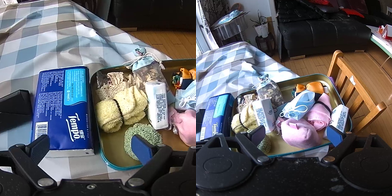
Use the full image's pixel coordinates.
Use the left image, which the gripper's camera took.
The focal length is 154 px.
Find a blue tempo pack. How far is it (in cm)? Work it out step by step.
Pixel: (63, 109)
Endpoints: (32, 116), (90, 109)
Size in the image = √((90 − 32)² + (116 − 109)²) = 58 px
Real size ≈ 9.3 cm
Depth = focal length × real size ÷ size in the image = 154 × 9.3 ÷ 58 = 24.7 cm
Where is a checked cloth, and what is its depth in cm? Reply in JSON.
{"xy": [3, 49], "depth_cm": 42.3}
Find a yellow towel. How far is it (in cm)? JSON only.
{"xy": [122, 108], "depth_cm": 24.1}
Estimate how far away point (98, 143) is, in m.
0.255
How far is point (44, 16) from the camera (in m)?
0.502
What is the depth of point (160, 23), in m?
0.946
